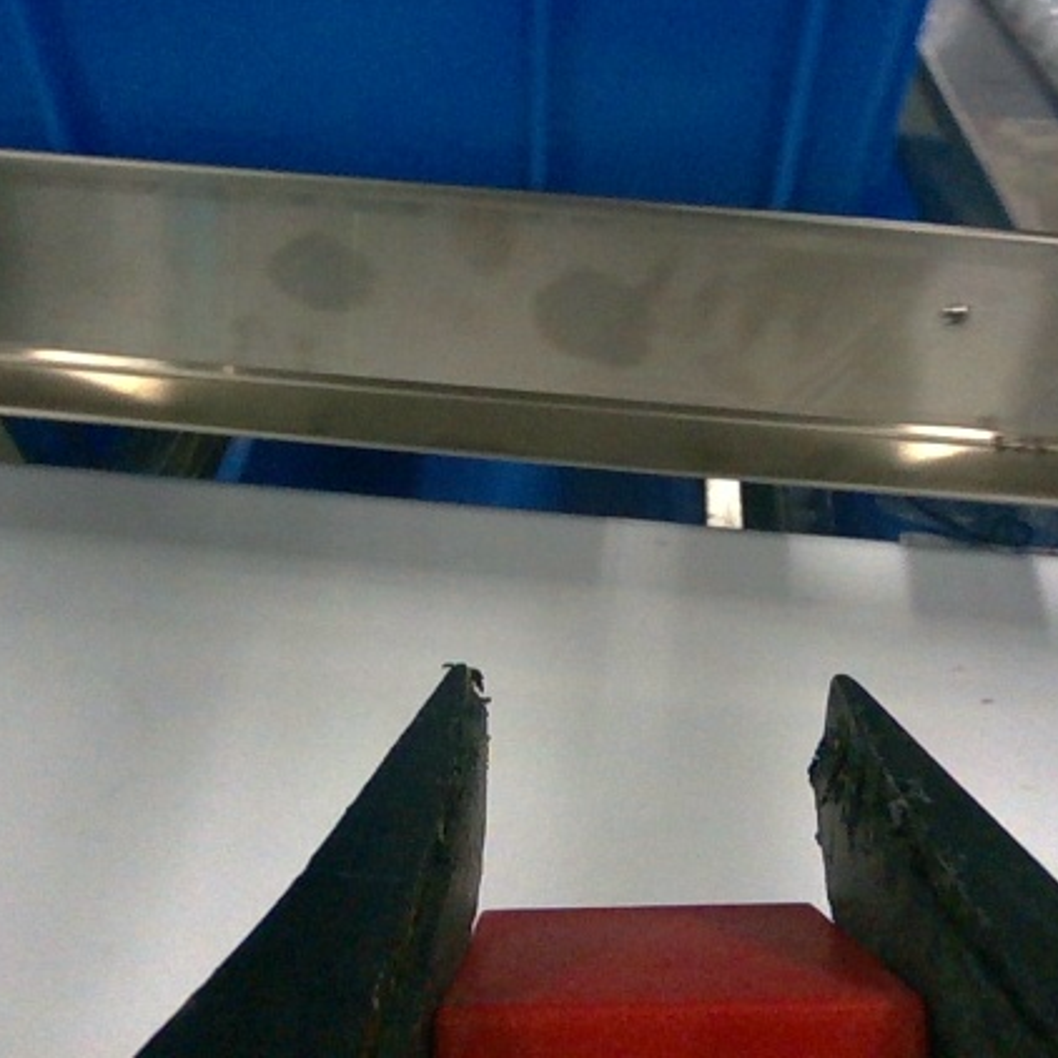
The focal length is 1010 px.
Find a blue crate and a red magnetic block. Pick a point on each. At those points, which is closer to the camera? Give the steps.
Blue crate: at (490, 6), depth ≈ 25.6 cm
Red magnetic block: at (675, 986), depth ≈ 7.2 cm
Depths: 7.2 < 25.6
Answer: red magnetic block
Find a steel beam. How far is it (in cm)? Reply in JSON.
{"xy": [537, 317], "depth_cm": 29.3}
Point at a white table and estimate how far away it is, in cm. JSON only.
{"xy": [114, 710], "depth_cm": 37.3}
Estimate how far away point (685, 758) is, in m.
0.365
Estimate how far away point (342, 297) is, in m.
0.295
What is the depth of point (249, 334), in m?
0.310
